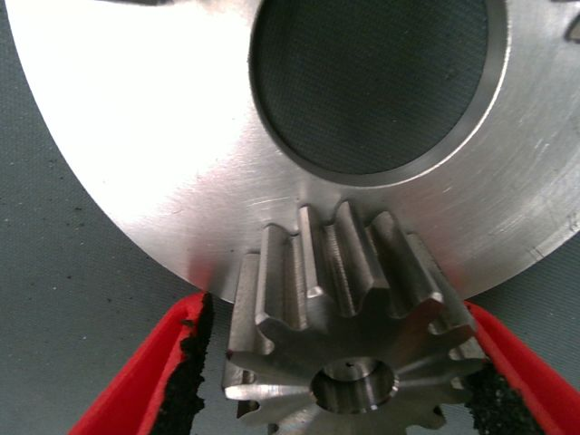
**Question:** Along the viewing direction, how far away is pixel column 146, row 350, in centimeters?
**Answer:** 7.0 centimeters from the camera.

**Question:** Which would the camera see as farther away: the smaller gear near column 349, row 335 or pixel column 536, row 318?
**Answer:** My answer is pixel column 536, row 318.

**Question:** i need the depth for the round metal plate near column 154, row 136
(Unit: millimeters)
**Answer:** About 70 millimeters from the camera.

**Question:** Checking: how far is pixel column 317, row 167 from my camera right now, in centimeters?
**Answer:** 8.2 centimeters from the camera.

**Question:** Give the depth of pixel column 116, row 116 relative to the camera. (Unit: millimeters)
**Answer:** Estimated at 68 millimeters.

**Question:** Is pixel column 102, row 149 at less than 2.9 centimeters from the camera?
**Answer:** No

